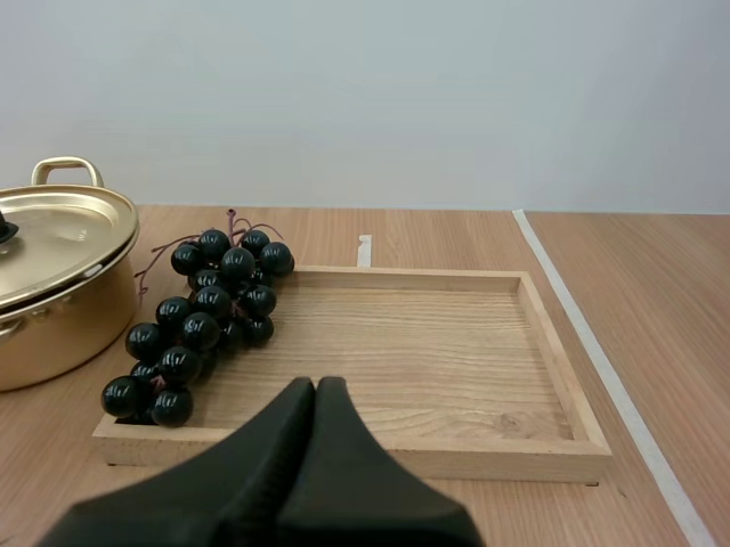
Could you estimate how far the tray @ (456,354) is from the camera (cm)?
Around 29.0 centimetres.
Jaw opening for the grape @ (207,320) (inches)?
Around 0.8 inches.
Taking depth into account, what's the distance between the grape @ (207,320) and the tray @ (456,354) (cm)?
Around 15.7 centimetres.
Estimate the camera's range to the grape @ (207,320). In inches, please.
Around 9.4 inches.
